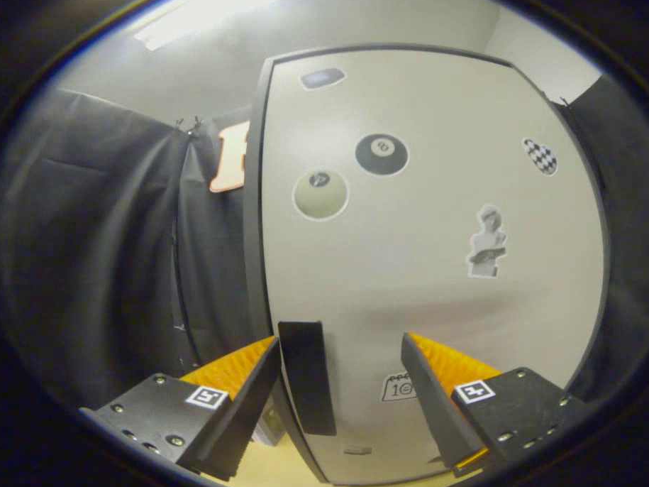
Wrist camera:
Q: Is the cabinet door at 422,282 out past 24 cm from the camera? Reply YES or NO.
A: NO
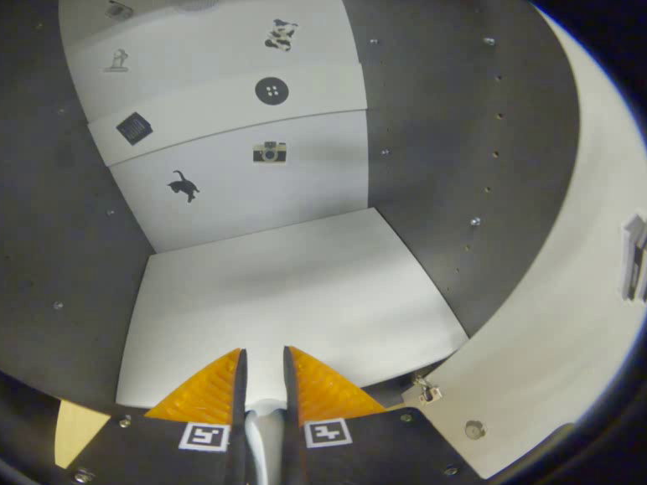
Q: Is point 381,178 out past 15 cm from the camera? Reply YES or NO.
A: YES
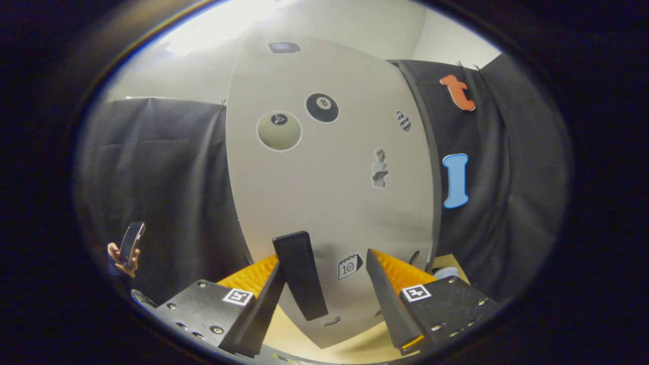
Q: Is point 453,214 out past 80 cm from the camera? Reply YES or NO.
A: NO
